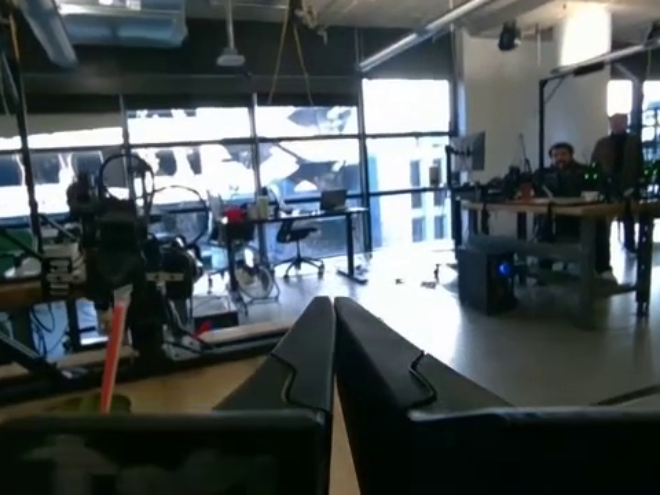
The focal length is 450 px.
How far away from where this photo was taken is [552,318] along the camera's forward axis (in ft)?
11.126

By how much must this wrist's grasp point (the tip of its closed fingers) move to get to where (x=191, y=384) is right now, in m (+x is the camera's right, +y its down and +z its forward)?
(-0.221, 0.197, 0.582)

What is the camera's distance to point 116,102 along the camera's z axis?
4228mm

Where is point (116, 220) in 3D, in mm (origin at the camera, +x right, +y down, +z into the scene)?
(-276, -35, 559)

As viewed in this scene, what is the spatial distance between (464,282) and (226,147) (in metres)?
2.697

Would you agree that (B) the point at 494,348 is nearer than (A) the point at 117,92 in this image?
Yes

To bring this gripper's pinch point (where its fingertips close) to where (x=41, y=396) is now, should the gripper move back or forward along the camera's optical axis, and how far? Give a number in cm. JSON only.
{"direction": "forward", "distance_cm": 54.8}

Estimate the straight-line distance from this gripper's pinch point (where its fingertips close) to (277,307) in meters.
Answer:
3.687

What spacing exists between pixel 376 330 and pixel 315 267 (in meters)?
4.844

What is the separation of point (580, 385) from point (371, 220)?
9.929ft

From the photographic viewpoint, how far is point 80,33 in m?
3.842

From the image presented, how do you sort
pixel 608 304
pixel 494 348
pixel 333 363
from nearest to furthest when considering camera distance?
pixel 333 363, pixel 494 348, pixel 608 304

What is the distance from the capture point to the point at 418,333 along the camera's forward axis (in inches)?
126.30

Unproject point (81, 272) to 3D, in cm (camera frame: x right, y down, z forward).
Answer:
(-32.4, 3.3, 56.1)

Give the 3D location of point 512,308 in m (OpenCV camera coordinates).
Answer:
(1.420, 0.479, 3.613)

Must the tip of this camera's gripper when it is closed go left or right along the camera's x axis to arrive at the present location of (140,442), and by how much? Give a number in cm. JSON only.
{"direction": "left", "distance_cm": 1.7}

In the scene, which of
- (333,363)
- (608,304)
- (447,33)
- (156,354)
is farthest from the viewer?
(447,33)

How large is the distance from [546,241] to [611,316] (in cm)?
69.0

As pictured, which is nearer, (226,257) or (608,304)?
(608,304)

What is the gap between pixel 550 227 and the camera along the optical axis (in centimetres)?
345.3

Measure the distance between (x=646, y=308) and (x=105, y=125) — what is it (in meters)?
4.857

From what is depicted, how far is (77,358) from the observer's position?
779mm

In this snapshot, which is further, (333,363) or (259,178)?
(259,178)

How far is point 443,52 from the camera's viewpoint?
16.913ft

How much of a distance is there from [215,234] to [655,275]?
415.1 cm

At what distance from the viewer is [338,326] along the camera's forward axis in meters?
0.089

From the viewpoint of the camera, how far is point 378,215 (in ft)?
16.800
